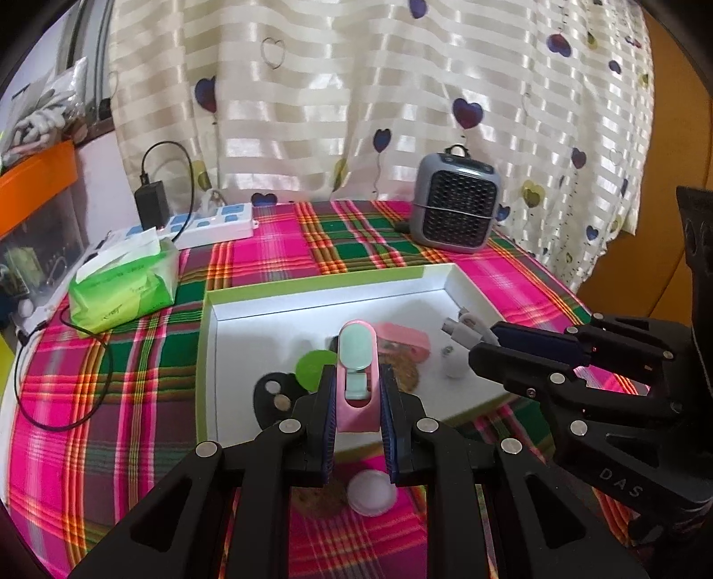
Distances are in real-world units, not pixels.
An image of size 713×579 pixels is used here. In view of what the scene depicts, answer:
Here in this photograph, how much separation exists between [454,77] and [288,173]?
35.9 cm

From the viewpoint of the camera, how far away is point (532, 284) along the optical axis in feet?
1.10

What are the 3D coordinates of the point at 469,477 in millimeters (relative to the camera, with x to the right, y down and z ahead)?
(29, 45, 55)

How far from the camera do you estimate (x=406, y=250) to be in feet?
1.18

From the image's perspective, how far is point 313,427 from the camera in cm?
8.0

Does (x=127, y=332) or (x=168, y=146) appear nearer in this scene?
(x=127, y=332)

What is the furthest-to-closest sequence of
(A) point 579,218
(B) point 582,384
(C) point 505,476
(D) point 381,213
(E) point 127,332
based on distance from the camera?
(A) point 579,218 > (D) point 381,213 > (E) point 127,332 > (B) point 582,384 > (C) point 505,476

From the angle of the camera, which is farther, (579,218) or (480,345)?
(579,218)

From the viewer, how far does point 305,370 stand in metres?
0.17

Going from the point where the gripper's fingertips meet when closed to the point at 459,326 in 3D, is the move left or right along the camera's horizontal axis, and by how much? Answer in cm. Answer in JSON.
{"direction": "right", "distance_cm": 5.4}

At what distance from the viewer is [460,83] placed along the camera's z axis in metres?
0.36

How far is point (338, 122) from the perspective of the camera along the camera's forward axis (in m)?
0.38

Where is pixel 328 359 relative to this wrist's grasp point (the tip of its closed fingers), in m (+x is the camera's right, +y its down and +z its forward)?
(-0.018, 0.003, 0.045)

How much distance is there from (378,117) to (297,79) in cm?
14.3

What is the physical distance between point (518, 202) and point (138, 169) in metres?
0.78

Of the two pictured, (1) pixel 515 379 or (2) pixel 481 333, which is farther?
(2) pixel 481 333

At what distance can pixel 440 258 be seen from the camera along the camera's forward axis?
1.147 feet

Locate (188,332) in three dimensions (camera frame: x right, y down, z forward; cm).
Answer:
(-15.2, 2.7, 21.4)

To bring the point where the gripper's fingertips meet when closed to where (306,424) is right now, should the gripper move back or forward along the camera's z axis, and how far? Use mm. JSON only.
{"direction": "back", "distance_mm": 48}

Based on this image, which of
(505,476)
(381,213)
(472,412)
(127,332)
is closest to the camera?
(505,476)

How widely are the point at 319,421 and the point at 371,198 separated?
0.48 m

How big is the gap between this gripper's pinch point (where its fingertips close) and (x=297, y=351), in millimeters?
96

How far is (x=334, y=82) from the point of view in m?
0.33

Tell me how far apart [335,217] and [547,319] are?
34.4cm

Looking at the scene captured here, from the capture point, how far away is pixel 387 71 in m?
0.31

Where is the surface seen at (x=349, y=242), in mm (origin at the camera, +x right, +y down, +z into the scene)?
(-9, -79, 358)

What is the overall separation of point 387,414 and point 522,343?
0.288 feet
